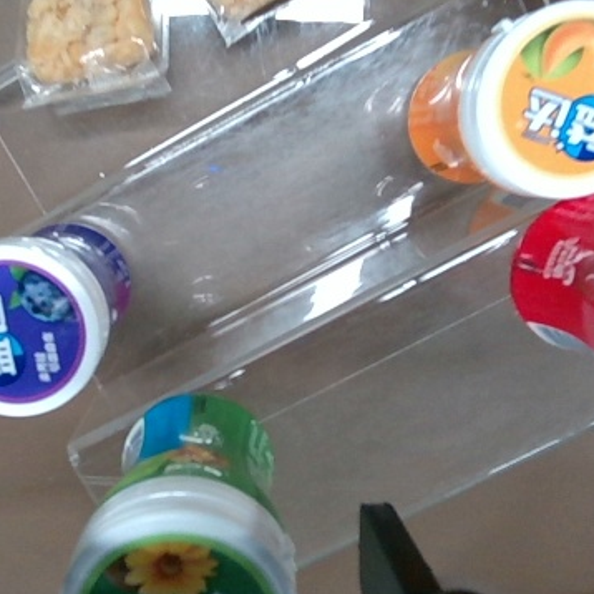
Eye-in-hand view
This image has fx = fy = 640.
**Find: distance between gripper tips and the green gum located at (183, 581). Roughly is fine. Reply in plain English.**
The fingertips are 2 cm from the green gum located at (183, 581).

